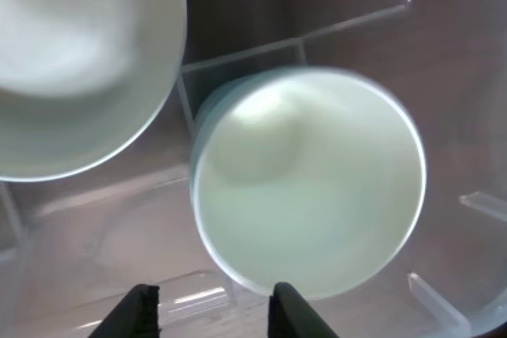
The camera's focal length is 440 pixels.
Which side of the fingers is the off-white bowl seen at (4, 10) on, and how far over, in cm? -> Estimate: 9.0 centimetres to the left.
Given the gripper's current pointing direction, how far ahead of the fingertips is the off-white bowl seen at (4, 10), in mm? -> 133 millimetres ahead.
